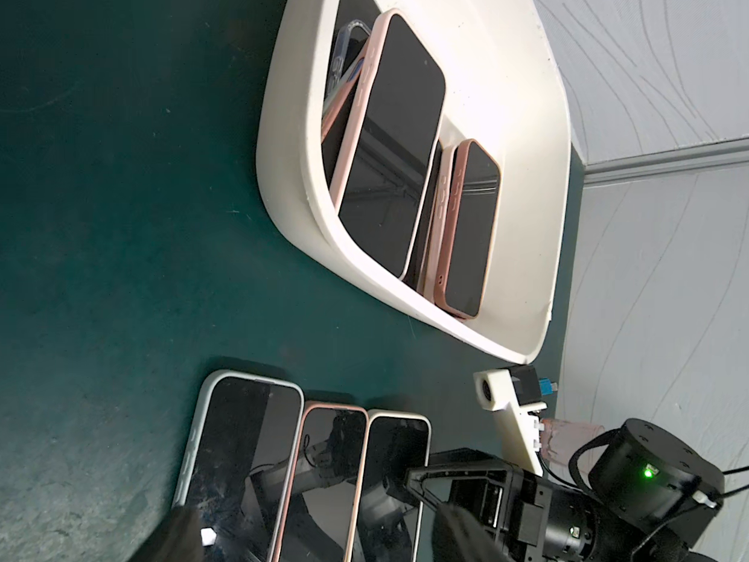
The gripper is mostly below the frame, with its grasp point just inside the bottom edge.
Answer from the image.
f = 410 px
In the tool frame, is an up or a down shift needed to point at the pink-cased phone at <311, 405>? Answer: In the gripper's own frame, the vertical direction toward the pink-cased phone at <311, 405> is down.
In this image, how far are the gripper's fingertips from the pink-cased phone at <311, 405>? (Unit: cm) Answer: The pink-cased phone at <311, 405> sits 18.6 cm from the gripper's fingertips.
